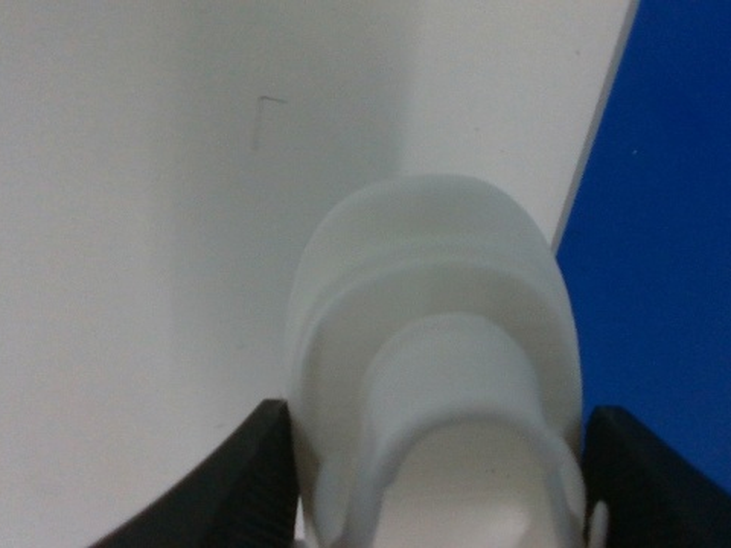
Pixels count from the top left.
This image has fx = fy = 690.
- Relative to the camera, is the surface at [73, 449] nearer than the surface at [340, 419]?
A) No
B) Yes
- A) No
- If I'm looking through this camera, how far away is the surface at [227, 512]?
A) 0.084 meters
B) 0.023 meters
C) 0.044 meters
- A) 0.084 meters
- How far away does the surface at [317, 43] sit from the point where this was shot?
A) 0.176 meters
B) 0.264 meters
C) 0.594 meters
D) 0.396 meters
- A) 0.176 meters
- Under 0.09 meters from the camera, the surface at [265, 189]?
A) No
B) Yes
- A) No
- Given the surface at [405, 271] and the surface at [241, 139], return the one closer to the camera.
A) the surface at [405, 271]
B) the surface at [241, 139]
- A) the surface at [405, 271]
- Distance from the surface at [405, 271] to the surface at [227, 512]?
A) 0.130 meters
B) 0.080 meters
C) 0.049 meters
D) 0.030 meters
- C) 0.049 meters
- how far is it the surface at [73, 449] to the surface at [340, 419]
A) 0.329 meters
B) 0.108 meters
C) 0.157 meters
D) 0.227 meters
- C) 0.157 meters
